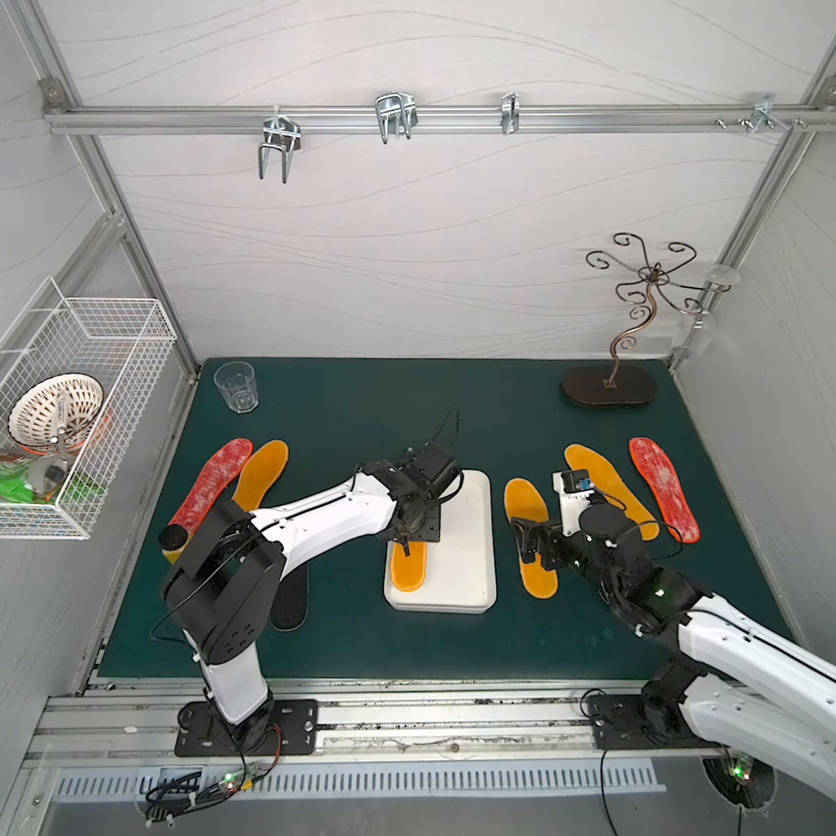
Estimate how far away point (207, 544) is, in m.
0.486
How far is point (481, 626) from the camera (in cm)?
86.0
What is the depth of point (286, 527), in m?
0.508
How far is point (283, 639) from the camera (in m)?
0.840
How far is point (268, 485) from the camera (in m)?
1.011
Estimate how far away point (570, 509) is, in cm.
73.5
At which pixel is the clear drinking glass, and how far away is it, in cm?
(235, 379), 115.9 cm
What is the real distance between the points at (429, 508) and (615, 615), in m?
0.310
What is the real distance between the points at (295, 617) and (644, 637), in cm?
53.7
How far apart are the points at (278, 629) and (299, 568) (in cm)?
37.7
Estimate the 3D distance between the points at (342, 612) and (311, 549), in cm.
39.6
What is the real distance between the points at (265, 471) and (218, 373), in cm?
24.7
